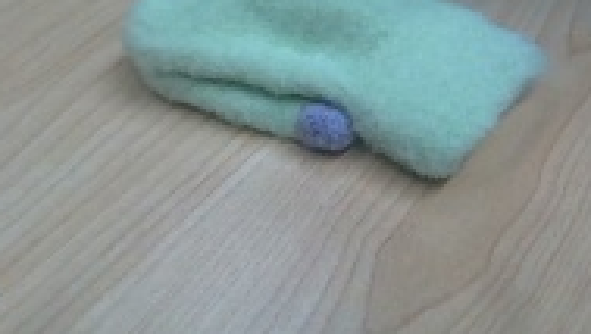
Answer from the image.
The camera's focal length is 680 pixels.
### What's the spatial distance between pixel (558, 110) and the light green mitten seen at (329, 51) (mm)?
68 millimetres.

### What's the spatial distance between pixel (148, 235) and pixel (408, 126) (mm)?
70 millimetres.

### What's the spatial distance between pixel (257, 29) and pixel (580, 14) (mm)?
118 millimetres.

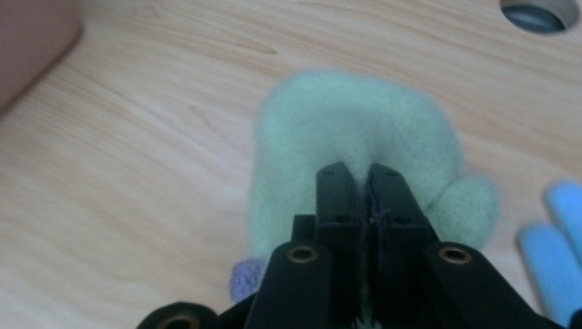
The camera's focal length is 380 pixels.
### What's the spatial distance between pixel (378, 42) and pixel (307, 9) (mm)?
56 millimetres.

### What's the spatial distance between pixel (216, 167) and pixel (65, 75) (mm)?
126 millimetres.

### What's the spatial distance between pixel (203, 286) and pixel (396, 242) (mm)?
125 millimetres.

